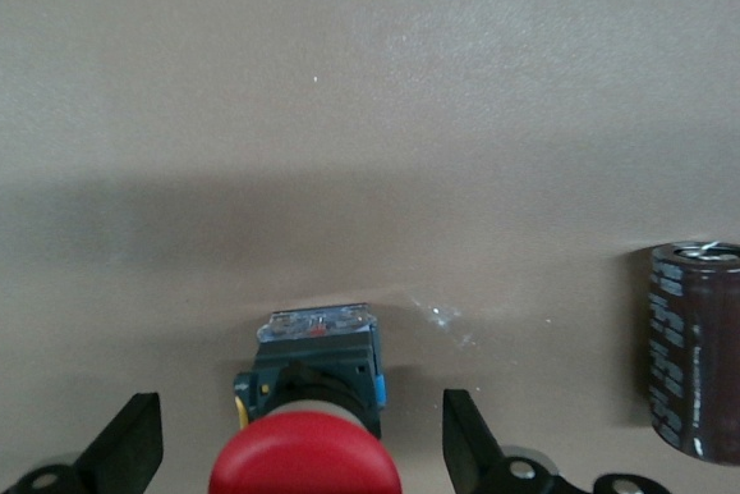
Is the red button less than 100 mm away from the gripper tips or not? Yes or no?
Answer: Yes
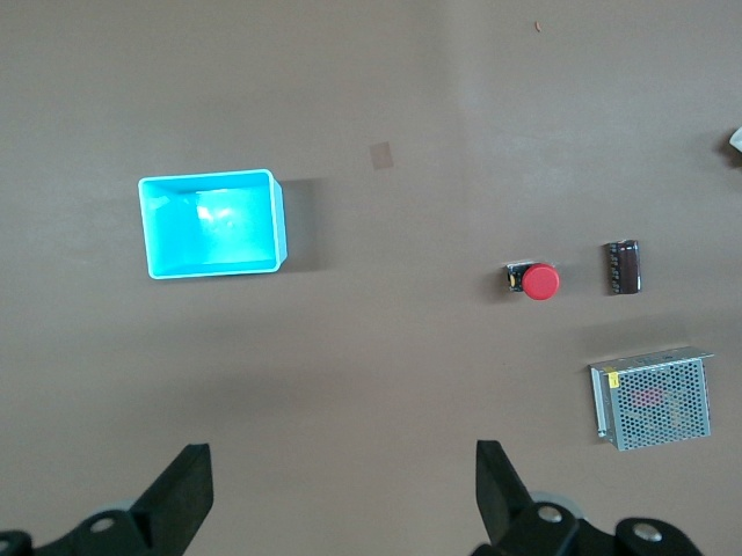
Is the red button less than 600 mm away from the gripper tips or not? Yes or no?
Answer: Yes
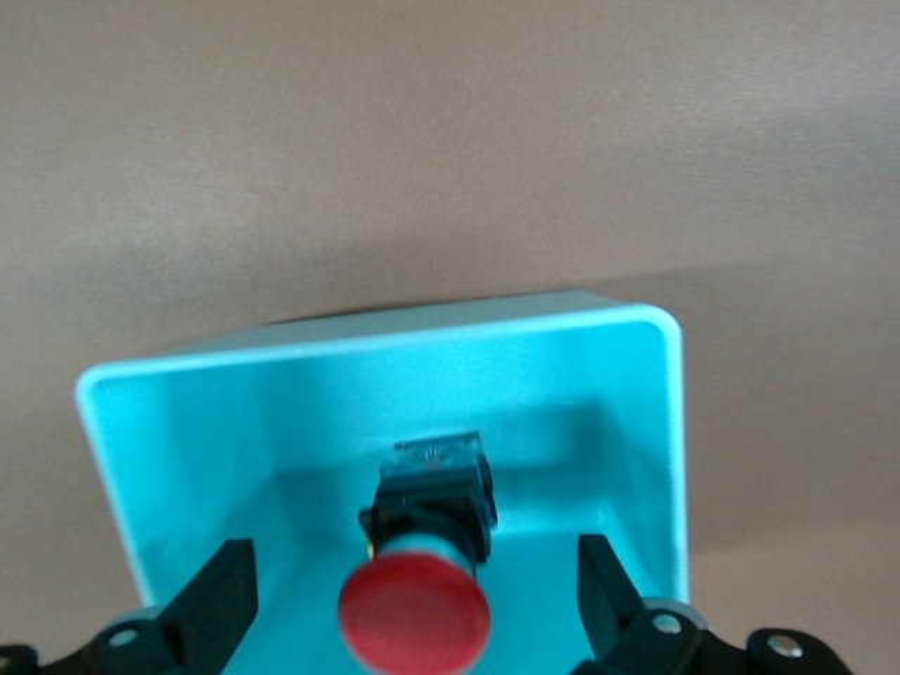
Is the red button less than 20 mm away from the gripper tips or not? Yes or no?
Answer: No
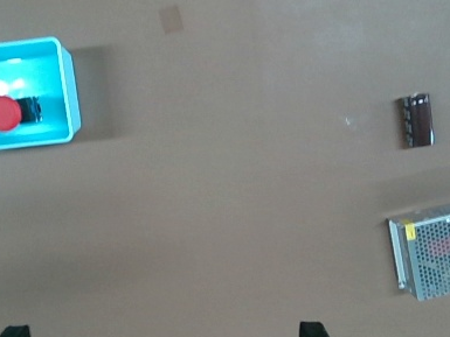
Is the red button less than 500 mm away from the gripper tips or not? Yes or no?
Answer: Yes
